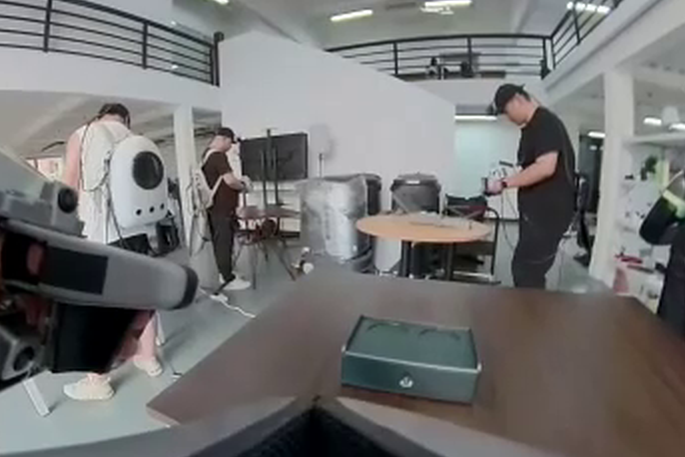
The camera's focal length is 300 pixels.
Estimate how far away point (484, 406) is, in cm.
45.5
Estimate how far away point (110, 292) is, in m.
0.137
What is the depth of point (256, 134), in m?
4.902
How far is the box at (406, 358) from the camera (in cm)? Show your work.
Physical span ~ 23.8 cm
Edge pixels: (344, 351), (479, 367)
Span in pixels = sqrt((479 - 344)**2 + (367 - 351)**2) = 136 px
Distance = focal length * physical span / span in pixels = 300 * 23.8 / 136 = 52.5 cm
